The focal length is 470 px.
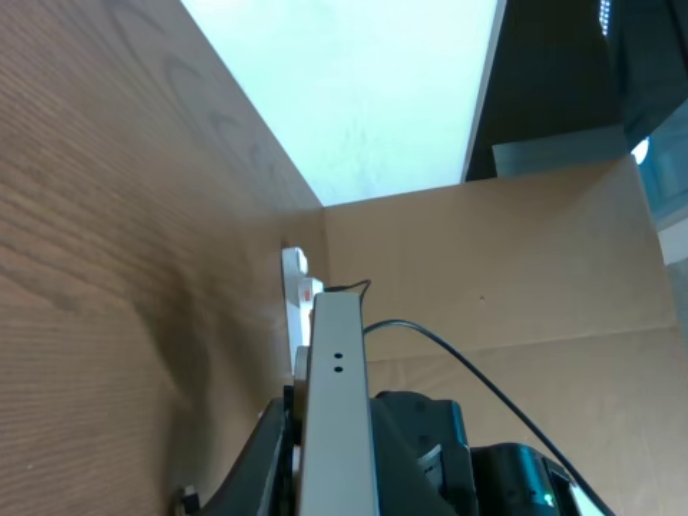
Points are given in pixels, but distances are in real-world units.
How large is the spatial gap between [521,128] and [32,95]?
949 mm

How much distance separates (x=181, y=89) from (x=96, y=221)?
0.735 feet

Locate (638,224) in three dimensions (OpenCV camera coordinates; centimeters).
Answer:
(67.7, -7.8, 106.7)

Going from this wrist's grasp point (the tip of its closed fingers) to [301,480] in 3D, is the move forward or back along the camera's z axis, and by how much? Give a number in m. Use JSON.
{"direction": "back", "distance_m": 0.030}

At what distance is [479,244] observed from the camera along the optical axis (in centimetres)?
113.2

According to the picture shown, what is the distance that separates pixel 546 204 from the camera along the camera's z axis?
111.9cm

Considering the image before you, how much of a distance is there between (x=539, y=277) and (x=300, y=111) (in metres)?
0.684

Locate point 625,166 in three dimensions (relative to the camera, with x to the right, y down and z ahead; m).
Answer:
(0.667, -0.216, 1.100)

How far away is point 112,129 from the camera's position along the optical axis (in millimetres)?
355

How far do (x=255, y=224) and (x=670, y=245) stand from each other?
2.797 meters

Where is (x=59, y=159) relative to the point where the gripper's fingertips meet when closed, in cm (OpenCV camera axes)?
(-18.1, -9.7, 20.0)

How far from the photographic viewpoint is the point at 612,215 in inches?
42.65

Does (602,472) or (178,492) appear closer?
(178,492)

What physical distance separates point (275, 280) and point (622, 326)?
798 millimetres

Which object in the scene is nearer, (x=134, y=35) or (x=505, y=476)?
(x=505, y=476)

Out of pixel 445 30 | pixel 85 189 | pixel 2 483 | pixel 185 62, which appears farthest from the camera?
pixel 445 30

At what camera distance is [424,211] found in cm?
117.8

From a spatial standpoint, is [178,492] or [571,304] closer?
[178,492]

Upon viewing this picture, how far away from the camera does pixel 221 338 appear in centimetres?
50.0

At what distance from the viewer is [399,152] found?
0.969m

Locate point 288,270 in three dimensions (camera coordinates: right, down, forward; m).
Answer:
(-0.092, 0.020, 0.775)

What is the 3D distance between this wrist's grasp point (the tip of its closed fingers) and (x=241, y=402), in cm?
46.8

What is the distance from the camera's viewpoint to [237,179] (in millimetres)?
621

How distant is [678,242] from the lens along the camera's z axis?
2584 mm

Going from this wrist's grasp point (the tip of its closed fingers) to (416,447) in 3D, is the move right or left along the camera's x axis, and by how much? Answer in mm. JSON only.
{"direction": "right", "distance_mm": 46}

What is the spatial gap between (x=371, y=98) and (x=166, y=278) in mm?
490

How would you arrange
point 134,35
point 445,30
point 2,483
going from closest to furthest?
point 2,483
point 134,35
point 445,30
